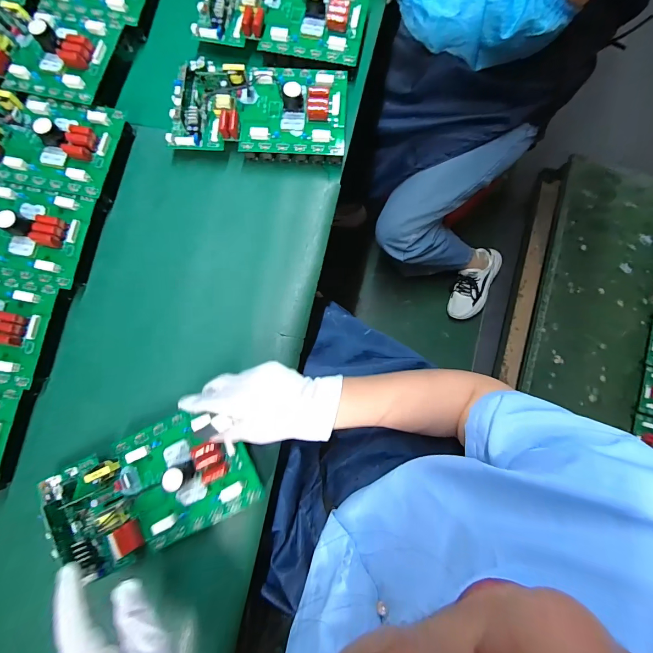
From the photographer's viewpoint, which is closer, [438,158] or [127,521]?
[127,521]

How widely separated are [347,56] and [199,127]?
0.221m

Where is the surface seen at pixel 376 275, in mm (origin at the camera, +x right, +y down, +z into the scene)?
(167, -171, 1124)

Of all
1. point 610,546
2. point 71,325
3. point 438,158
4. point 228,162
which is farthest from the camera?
point 438,158

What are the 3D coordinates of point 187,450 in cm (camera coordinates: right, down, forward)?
(-15.4, 13.8, 37.0)

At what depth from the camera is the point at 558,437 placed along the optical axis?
9.40 inches

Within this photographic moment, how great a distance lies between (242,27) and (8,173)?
0.353m

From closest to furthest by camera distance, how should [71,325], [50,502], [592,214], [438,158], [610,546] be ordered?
1. [610,546]
2. [50,502]
3. [71,325]
4. [438,158]
5. [592,214]

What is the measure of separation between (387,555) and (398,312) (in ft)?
2.983

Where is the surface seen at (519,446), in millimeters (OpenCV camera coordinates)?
(153, 96, 266)

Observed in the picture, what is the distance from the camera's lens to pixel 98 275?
43.0 cm

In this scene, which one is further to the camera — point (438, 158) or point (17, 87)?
point (438, 158)

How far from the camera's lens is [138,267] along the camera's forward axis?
0.432 m

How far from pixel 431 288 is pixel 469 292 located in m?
0.118

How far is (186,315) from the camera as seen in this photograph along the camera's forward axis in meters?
0.429

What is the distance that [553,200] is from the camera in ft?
3.339

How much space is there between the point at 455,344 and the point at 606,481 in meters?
0.990

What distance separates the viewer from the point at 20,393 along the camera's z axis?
377mm

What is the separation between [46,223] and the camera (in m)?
0.391

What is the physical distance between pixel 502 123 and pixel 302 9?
40.0cm

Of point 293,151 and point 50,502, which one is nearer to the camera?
point 50,502

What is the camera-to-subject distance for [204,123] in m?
0.435

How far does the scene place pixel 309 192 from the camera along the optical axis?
451 millimetres
